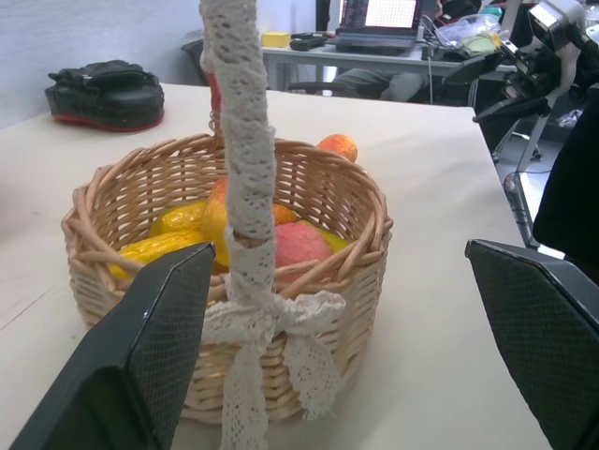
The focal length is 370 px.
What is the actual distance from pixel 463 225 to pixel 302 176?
0.192 m

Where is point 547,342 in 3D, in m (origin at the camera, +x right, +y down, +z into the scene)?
(0.047, 0.022, 0.069)

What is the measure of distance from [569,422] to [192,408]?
155 millimetres

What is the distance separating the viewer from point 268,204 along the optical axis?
0.117 meters

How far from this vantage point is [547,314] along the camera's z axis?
68 mm

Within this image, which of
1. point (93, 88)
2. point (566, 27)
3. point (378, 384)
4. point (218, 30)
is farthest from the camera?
point (93, 88)

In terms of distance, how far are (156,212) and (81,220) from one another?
0.370 ft

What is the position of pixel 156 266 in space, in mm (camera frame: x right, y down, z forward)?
(-30, 8, 78)

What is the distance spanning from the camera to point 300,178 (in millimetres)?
311

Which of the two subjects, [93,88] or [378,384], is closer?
[378,384]

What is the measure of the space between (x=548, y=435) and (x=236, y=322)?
3.52 inches

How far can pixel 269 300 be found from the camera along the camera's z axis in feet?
0.415

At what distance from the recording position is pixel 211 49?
4.06 inches

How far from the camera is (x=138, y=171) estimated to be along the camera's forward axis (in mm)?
262

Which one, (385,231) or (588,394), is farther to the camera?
(385,231)

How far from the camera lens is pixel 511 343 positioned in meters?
0.082

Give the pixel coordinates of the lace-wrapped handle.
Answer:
(241,169)

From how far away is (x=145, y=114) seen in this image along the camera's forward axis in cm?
59.0
